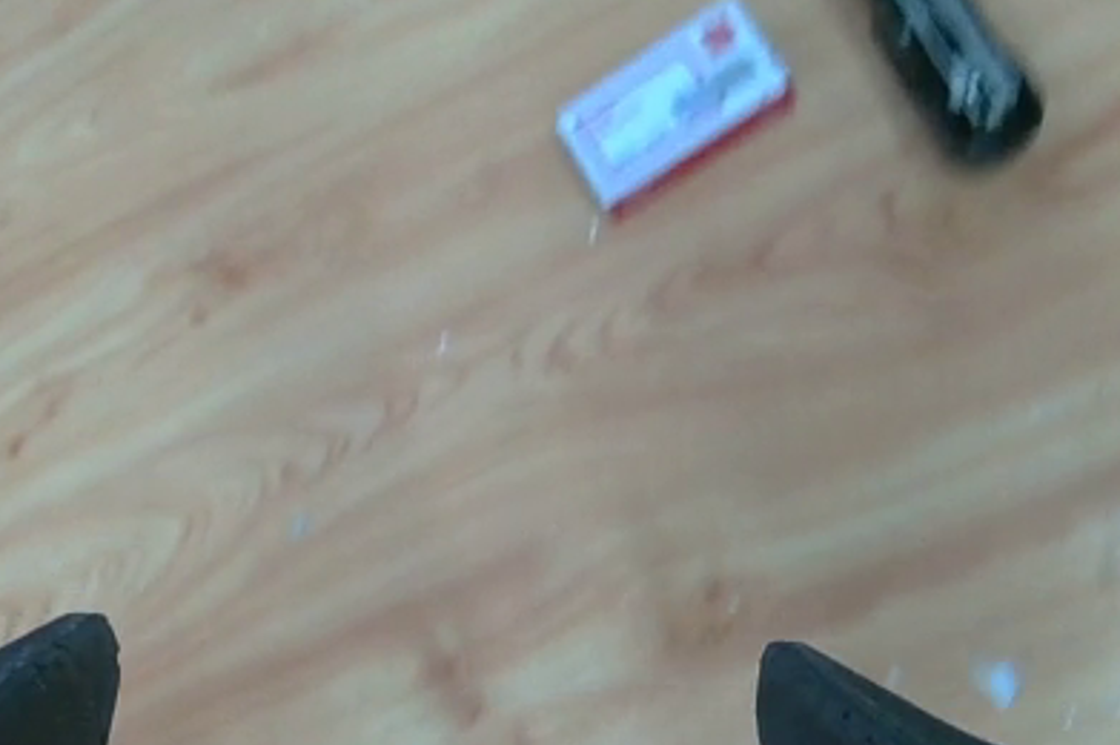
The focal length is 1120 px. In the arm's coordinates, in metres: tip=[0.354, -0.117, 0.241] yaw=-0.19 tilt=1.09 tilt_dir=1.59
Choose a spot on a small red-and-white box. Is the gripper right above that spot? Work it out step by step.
Small red-and-white box: at (714, 78)
Going straight down, the gripper lands at: (690, 696)
Offset right in the picture ≈ 0.014 m
Offset up in the picture ≈ 0.195 m
Picture right, in the arm's axes = (cos(yaw), sin(yaw)) = (cos(-0.19), sin(-0.19)) = (0.982, -0.189)
Picture up, in the arm's axes = (-sin(yaw), cos(yaw)) = (0.189, 0.982)
Move = offset right × picture right + offset up × picture up = 0.014 × (0.982, -0.189) + 0.195 × (0.189, 0.982) = (0.051, 0.189) m
Goal = tip + move = (0.354, -0.117) + (0.051, 0.189) = (0.405, 0.072) m
Distance to move = √(0.051² + 0.189²) = 0.196 m
Lined up (within 0.02 m)? 0.196 ≥ 0.02, so no
